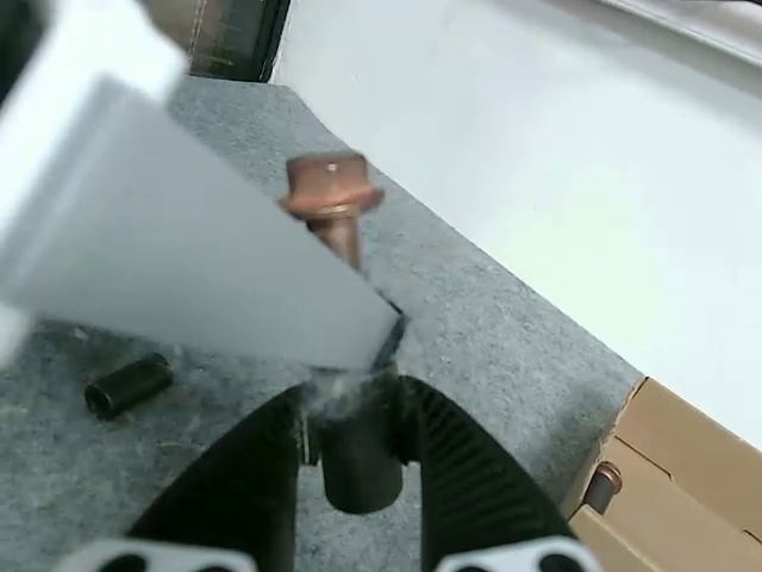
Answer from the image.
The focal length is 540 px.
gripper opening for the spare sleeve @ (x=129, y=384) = 0.7 inches
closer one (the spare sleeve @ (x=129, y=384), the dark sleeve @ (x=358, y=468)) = The dark sleeve
